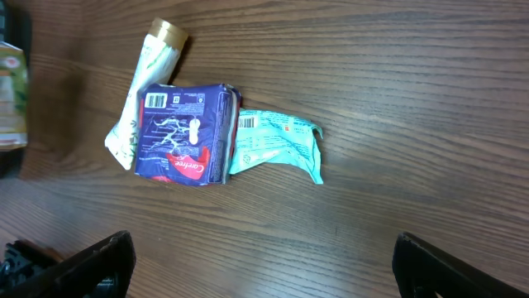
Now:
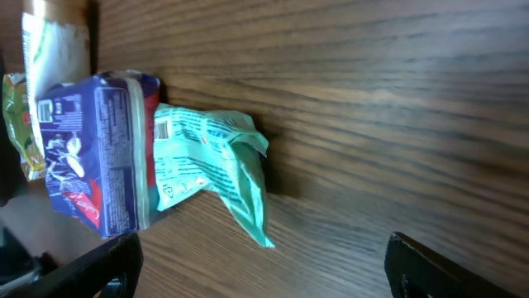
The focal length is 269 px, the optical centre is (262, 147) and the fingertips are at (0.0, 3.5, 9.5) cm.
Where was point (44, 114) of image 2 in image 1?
[155, 102]
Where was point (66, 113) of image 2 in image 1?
[186, 103]
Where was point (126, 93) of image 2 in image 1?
[231, 98]
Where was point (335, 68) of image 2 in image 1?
[354, 103]
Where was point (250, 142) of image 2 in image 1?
[318, 130]
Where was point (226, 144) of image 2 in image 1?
[310, 129]
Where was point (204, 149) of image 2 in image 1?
[286, 133]
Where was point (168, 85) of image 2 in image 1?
[245, 98]
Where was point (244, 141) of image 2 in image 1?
[316, 129]
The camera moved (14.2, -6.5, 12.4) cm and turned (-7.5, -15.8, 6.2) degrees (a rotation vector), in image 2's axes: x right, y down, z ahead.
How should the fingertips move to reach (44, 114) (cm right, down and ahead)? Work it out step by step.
Same point in image 1: (155, 102)
Lens distortion: small
Corrected for the turn = (155, 102) rotated by (7.5, 15.8, -6.2) degrees = (227, 77)
Parallax in x = 227 - 44 = 183 px
Pixels from centre = 227 - 262 = -35 px
Depth = (focal length * move right - pixels from centre * move ahead) / parallax = (269 * 14.2 - (-35) * 12.4) / 183 = (3819.8 - (-434)) / 183 = 4253.8 / 183 = 23.2 cm
Right of the camera ≈ -19.1 cm
Down from the camera ≈ -2.9 cm
From the fingertips = (right, down, depth) - fingertips = (-19.1, -2.9, 23.2) - (0.0, 3.5, 9.5) = (-19.1, -6.4, 13.7) cm
Between the fingers? no
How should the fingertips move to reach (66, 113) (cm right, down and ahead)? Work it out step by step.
Same point in image 1: (186, 103)
Lens distortion: small
Corrected for the turn = (186, 103) rotated by (7.5, 15.8, -6.2) degrees = (255, 73)
Parallax in x = 255 - 66 = 189 px
Pixels from centre = 255 - 262 = -7 px
Depth = (focal length * move right - pixels from centre * move ahead) / parallax = (269 * 14.2 - (-7) * 12.4) / 189 = (3819.8 - (-86.8)) / 189 = 3906.6 / 189 = 20.7 cm
Right of the camera = (x - centre x) * depth / focal length = (66 - 262) * 20.7 / 269 = -15.1 cm
Down from the camera = (y - centre y) * depth / focal length = (113 - 147) * 20.7 / 269 = -2.6 cm
From the fingertips = (right, down, depth) - fingertips = (-15.1, -2.6, 20.7) - (0.0, 3.5, 9.5) = (-15.1, -6.1, 11.2) cm
Between the fingers? no
